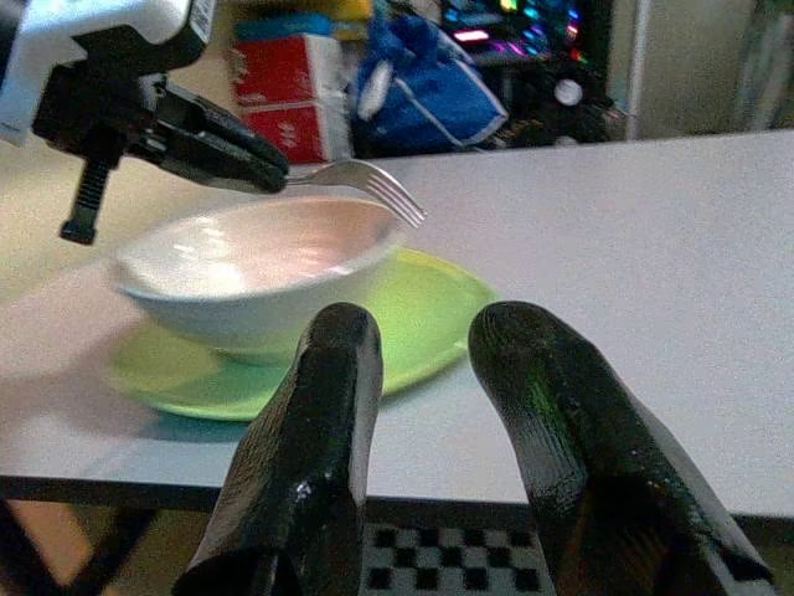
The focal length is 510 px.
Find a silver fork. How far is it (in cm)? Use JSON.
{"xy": [401, 205], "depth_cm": 29.5}
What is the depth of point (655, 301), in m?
0.307
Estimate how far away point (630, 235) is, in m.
0.411
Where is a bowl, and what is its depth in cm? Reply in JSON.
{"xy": [236, 279], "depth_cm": 32.0}
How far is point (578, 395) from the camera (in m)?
0.068
